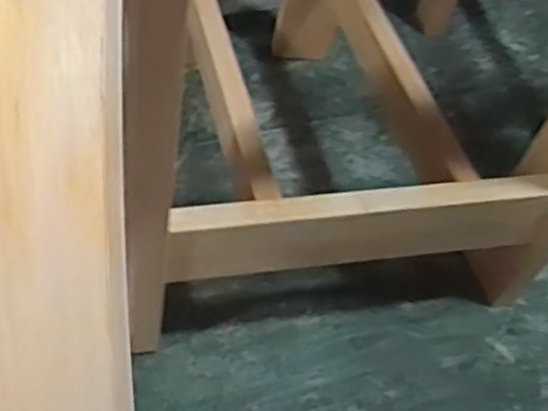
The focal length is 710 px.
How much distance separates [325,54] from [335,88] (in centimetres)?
7.6

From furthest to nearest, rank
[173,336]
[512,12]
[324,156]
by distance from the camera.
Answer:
[512,12]
[324,156]
[173,336]

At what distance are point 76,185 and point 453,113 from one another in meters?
0.928

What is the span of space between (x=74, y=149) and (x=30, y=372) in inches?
3.36

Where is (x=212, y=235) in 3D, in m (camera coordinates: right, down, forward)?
(-0.054, 0.026, 0.612)

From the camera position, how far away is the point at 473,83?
1.131m

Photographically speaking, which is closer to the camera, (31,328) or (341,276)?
(31,328)

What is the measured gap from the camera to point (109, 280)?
0.253 metres

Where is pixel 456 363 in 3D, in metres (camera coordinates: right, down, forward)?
(0.200, 0.175, 0.817)

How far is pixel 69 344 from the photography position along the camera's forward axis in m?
0.254

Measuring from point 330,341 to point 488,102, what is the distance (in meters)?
0.503

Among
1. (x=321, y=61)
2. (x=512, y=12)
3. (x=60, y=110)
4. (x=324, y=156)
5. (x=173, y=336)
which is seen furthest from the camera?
(x=512, y=12)

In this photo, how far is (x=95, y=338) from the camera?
254mm

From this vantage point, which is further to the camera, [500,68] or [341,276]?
[500,68]

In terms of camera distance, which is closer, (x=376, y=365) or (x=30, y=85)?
(x=30, y=85)

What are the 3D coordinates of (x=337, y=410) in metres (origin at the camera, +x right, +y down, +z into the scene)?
(0.064, 0.210, 0.742)

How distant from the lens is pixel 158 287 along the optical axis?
644 millimetres

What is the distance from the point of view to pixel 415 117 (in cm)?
74.3

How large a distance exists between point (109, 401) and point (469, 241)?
58.3 cm

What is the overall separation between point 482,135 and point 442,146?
1.242 feet

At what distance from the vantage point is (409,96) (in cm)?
75.4

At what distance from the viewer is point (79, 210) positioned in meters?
0.250

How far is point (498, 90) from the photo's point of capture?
111.4 cm
